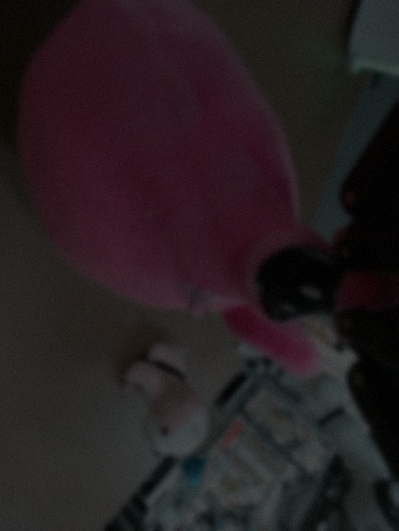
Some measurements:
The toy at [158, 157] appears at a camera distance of 154 mm.
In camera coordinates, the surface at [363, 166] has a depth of 103 mm.
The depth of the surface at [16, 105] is 198 mm.
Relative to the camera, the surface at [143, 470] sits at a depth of 1312 mm.
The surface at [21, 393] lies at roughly 375 mm from the camera.
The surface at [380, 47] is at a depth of 465 mm.
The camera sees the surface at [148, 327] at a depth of 544 mm.
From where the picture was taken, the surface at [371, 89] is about 714 mm away.
